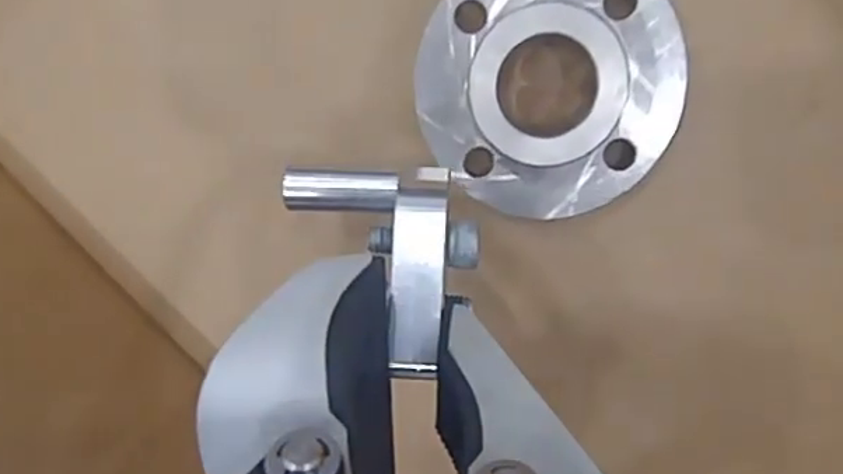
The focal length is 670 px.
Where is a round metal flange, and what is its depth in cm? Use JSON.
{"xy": [551, 79], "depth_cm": 14.8}
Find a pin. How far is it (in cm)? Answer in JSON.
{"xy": [402, 234], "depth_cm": 12.7}
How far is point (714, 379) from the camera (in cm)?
16.4
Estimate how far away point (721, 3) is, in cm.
13.7
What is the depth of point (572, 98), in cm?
14.8
